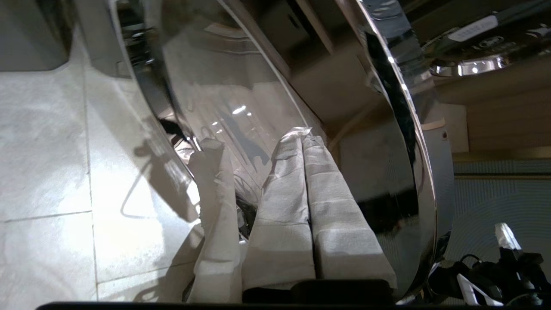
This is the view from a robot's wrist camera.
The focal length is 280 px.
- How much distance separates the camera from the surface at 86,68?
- roughly 82.2 cm
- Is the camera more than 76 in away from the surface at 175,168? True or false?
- false
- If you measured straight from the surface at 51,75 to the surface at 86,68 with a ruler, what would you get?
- roughly 8.7 cm
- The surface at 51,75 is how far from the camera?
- roughly 78.9 cm
